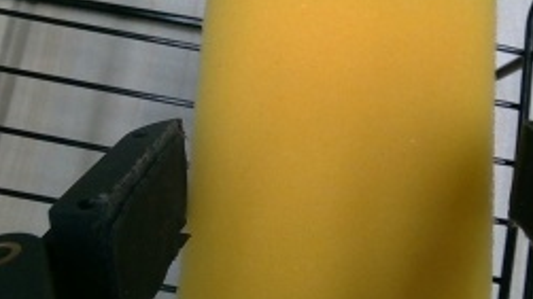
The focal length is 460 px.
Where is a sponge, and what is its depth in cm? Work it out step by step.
Location: (342, 162)
Edge pixels: (193, 159), (491, 165)
Apparent size = sqrt((491 - 193)^2 + (165 - 159)^2) = 298 px
Real size ≈ 6.4 cm
Depth = focal length * real size / apparent size = 460 * 6.4 / 298 = 9.9 cm
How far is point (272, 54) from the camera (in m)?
0.11
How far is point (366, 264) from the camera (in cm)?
10.6
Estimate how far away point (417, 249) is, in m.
0.11
